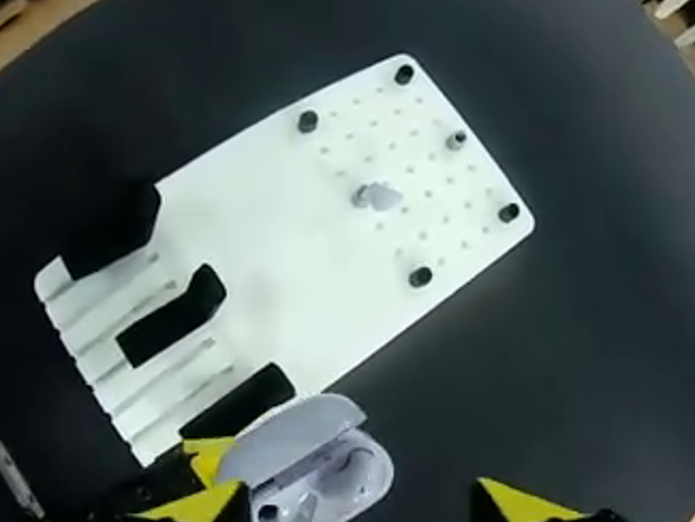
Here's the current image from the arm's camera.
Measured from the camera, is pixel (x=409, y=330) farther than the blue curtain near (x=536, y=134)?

no blue curtain visible

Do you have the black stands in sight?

yes

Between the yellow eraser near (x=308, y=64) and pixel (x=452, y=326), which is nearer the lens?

not in frame

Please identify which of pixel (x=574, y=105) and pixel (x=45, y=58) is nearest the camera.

pixel (x=45, y=58)

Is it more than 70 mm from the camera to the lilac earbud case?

yes

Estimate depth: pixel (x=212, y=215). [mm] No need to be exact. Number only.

259

